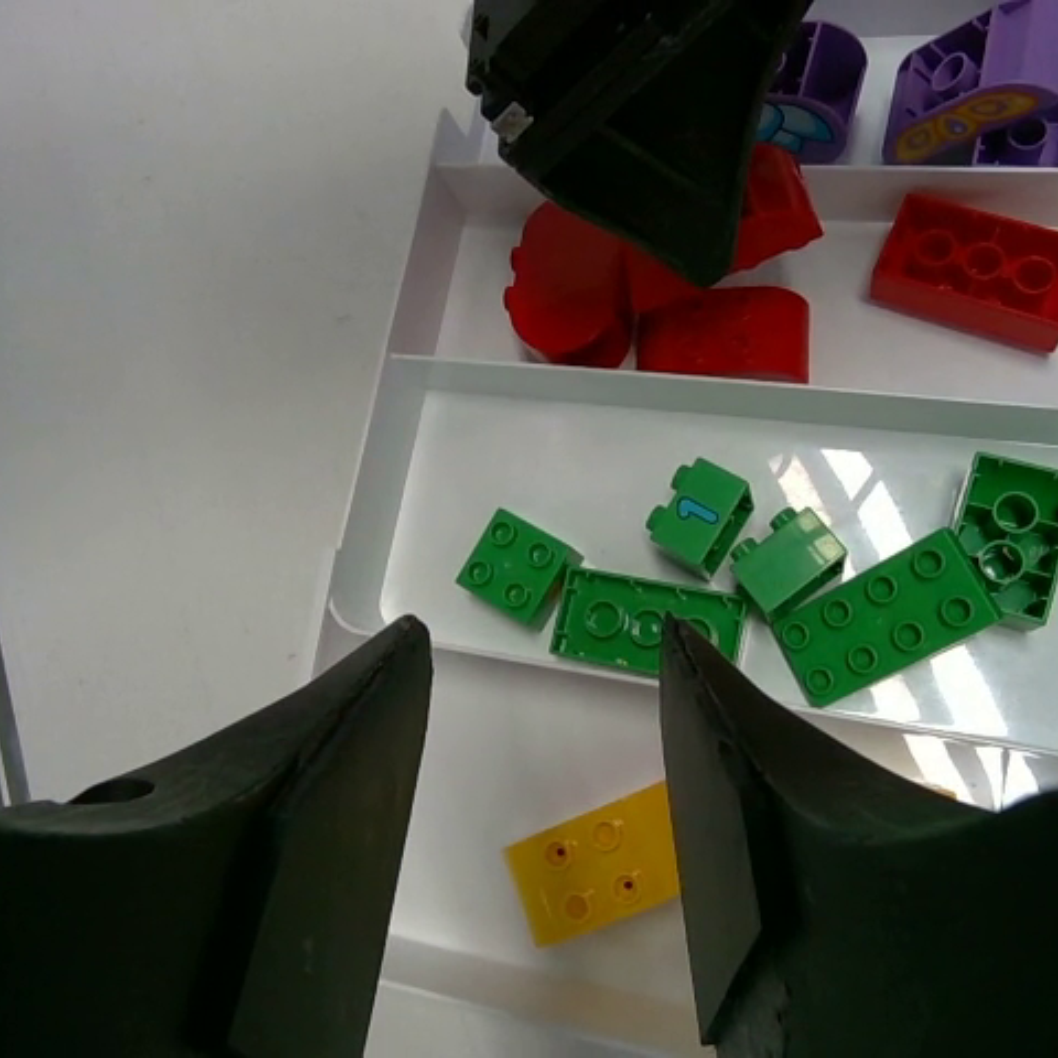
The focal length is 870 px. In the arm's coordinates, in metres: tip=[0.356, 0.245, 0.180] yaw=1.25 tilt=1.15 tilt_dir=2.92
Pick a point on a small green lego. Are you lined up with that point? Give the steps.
Small green lego: at (695, 530)
Where the gripper would land if lowered straight down: (667, 701)
Error right in the image ≈ 0.014 m
Error up in the image ≈ 0.052 m
Image right, in the arm's axes = (cos(yaw), sin(yaw)) = (cos(1.25), sin(1.25)) = (0.315, 0.949)
Image up, in the arm's axes = (-sin(yaw), cos(yaw)) = (-0.949, 0.315)
Move = error right × image right + error up × image up = 0.014 × (0.315, 0.949) + 0.052 × (-0.949, 0.315) = (-0.045, 0.030) m
Target = tip + move = (0.356, 0.245) + (-0.045, 0.030) = (0.311, 0.275) m
Distance to move = √((-0.045)² + 0.030²) = 0.054 m
Lined up (within 0.02 m)? 0.054 ≥ 0.02, so no
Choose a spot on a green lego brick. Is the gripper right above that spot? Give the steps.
Green lego brick: at (915, 605)
Where the gripper would land if lowered straight down: (667, 701)
Error right in the image ≈ 0.079 m
Error up in the image ≈ 0.025 m
Image right, in the arm's axes = (cos(yaw), sin(yaw)) = (cos(1.25), sin(1.25)) = (0.315, 0.949)
Image up, in the arm's axes = (-sin(yaw), cos(yaw)) = (-0.949, 0.315)
Move = error right × image right + error up × image up = 0.079 × (0.315, 0.949) + 0.025 × (-0.949, 0.315) = (0.001, 0.083) m
Target = tip + move = (0.356, 0.245) + (0.001, 0.083) = (0.357, 0.328) m
Distance to move = √(0.001² + 0.083²) = 0.083 m
Lined up (within 0.02 m)? 0.083 ≥ 0.02, so no
